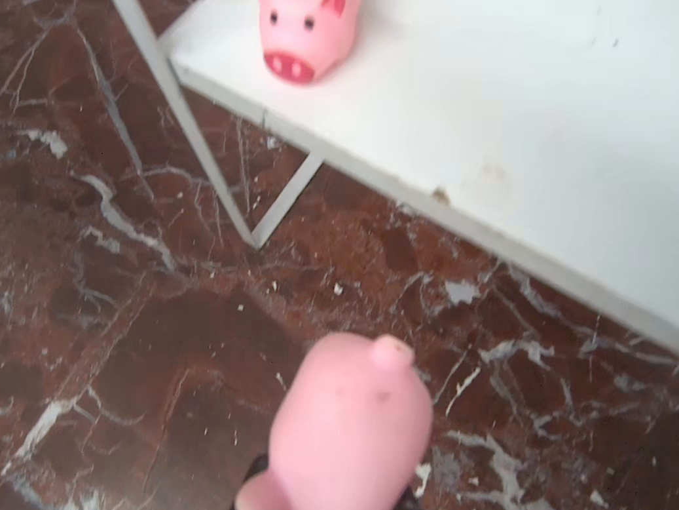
Which of the surface at [340, 136] or the surface at [190, 280] is the shorter distance from the camera?
=> the surface at [340, 136]
Compute the depth of the surface at [75, 256] in camera coordinates.
=> roughly 31.3 centimeters
Could you estimate how far the surface at [147, 209] is from the camera?
=> roughly 32.4 centimeters
How far into the scene is the surface at [655, 321], counting from the camera?
=> roughly 11.5 centimeters
Let me check the distance from the surface at [73, 71] to the surface at [340, 136].
=> roughly 36.6 centimeters
